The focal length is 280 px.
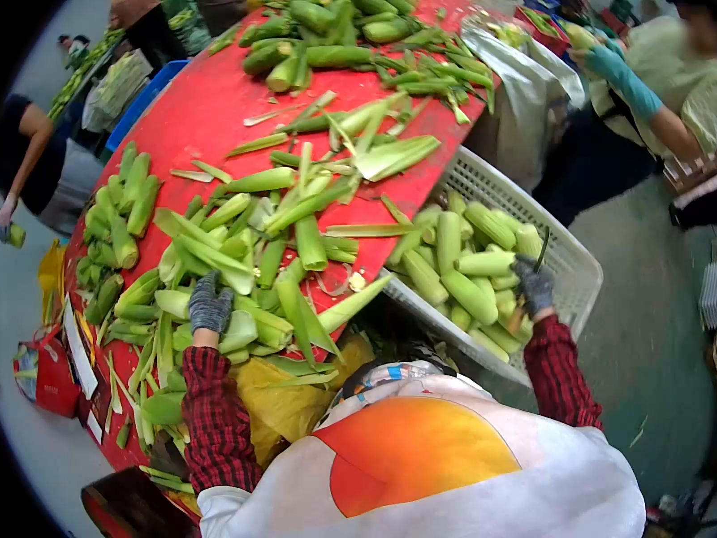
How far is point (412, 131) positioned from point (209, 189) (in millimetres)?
537

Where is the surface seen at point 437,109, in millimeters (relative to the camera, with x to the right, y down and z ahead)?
(191, -411, 601)

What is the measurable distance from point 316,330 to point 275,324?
81 millimetres

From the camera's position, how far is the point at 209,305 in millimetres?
407

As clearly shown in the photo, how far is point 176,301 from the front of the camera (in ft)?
1.832

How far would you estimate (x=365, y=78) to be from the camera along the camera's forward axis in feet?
2.084

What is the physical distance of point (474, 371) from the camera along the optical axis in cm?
125.9

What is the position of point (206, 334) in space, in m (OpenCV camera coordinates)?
(-0.251, 0.104, 0.391)

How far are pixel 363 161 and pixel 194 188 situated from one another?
46.7 centimetres

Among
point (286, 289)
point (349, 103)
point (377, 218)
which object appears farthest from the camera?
point (349, 103)

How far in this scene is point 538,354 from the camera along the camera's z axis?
1.218ft

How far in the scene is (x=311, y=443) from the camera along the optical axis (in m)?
0.230

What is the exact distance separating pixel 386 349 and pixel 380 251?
797 mm

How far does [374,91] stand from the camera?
0.632m

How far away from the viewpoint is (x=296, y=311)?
47.7 centimetres

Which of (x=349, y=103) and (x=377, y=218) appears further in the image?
(x=349, y=103)

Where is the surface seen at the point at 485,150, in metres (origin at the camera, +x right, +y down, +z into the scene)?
(0.521, -0.502, 0.994)

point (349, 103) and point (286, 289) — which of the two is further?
point (349, 103)

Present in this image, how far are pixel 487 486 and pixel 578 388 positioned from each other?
27.1cm

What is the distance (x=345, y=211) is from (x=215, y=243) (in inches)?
11.31

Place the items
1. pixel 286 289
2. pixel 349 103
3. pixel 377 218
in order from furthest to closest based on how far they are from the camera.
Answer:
pixel 349 103
pixel 377 218
pixel 286 289

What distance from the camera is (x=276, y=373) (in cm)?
48.6
